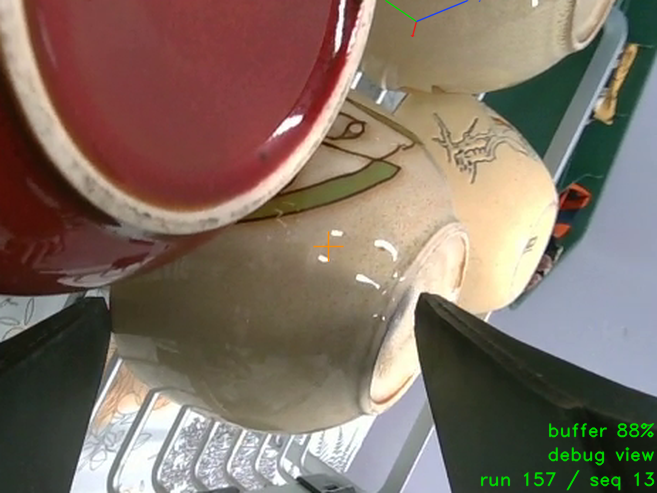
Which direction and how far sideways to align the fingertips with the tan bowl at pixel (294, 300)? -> Right 8 millimeters
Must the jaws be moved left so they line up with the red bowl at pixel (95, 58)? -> Yes
